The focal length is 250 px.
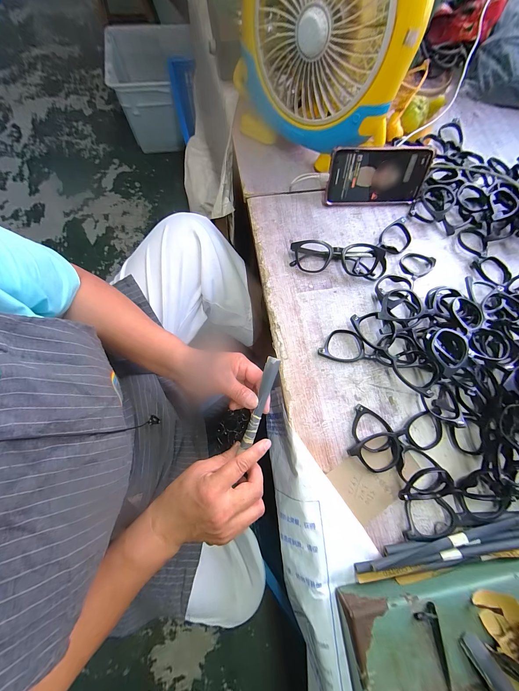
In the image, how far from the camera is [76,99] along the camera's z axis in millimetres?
1447

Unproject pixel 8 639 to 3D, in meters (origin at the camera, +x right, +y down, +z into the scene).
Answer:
(-0.149, 0.174, 0.146)

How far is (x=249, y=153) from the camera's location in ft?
1.502

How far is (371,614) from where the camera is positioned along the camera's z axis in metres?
0.251

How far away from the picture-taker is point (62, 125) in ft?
4.508

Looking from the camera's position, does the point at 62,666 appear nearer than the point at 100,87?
Yes

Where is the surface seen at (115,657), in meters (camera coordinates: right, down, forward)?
(-0.477, 1.035, 0.817)

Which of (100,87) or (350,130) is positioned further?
(100,87)

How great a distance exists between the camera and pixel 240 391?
29.3 cm

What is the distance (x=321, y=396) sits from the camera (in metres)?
0.346

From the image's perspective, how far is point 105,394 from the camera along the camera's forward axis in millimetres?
233

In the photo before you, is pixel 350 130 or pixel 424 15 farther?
pixel 350 130

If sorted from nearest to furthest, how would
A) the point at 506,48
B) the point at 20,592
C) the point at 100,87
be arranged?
the point at 20,592
the point at 506,48
the point at 100,87

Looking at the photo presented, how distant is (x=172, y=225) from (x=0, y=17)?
2.574 m

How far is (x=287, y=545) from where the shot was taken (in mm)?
320

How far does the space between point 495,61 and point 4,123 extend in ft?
7.102

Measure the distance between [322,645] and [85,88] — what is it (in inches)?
97.54

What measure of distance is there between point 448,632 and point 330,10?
69.6cm

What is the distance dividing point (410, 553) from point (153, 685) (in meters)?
1.146

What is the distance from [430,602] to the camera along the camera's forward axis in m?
0.253

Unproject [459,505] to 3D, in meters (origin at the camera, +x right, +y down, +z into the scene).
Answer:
(0.253, 0.203, 0.312)

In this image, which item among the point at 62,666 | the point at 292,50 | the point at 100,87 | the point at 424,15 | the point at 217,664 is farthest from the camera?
the point at 100,87

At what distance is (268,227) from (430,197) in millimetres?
309
